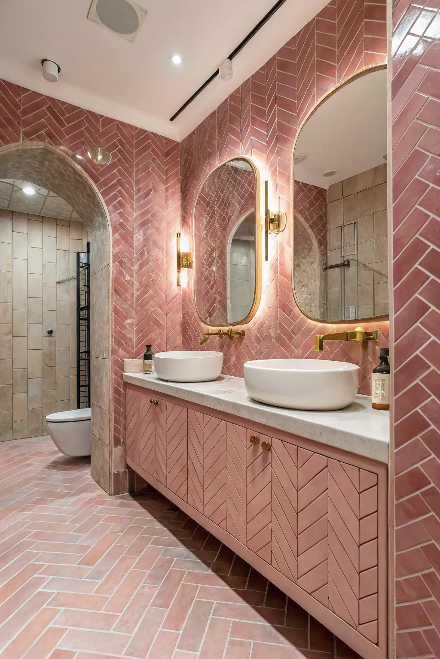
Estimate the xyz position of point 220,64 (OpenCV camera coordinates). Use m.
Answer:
(0.00, -1.64, 2.20)

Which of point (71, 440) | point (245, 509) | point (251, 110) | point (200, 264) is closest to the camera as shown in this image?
point (245, 509)

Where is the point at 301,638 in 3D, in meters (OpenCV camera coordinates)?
(0.31, 1.16, 1.34)

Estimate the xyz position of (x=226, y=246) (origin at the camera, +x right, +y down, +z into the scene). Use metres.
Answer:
(0.04, -0.56, 2.40)

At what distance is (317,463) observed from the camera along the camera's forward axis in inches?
45.1

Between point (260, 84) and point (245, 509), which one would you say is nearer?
point (245, 509)

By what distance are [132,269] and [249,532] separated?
1960mm

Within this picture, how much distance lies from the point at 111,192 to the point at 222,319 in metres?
1.26

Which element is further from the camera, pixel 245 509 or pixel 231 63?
pixel 231 63

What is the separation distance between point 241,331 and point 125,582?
1.44 metres

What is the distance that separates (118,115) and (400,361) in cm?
270

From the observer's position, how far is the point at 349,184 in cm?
159

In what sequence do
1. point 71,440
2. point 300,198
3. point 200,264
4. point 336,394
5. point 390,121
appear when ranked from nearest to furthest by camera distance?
1. point 390,121
2. point 336,394
3. point 300,198
4. point 200,264
5. point 71,440

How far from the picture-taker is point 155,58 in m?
2.16

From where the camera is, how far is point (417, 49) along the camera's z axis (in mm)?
885

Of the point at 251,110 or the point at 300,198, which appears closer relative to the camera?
the point at 300,198

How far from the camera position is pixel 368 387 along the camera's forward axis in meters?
1.52

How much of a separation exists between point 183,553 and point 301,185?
202cm

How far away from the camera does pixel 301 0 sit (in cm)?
174

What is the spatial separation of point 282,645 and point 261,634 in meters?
0.09

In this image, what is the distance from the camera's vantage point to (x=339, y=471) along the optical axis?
3.54 ft

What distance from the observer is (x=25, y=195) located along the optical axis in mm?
3625

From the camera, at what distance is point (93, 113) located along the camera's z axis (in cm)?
258
